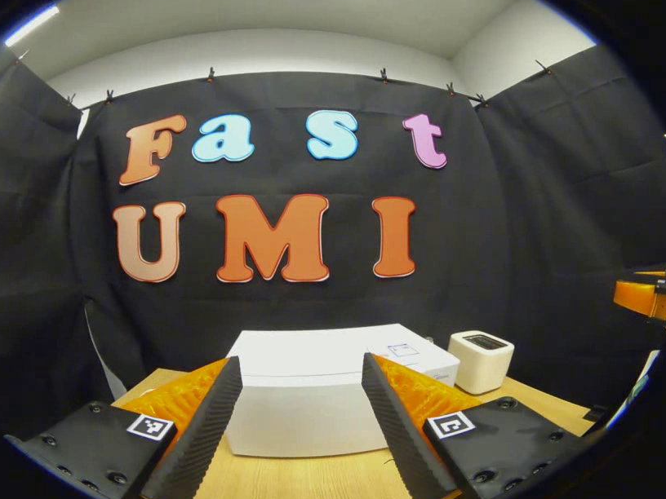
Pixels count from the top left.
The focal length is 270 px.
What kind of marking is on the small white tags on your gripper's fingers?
Each tag has a black-and-white square pattern, like a fiducial marker.
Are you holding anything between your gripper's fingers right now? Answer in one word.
No
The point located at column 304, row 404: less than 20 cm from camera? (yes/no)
No.
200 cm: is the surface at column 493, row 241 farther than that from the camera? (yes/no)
No.
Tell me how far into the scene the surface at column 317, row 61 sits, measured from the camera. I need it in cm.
About 96.3 cm.
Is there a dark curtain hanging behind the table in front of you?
Yes, a black curtain hangs behind the table.
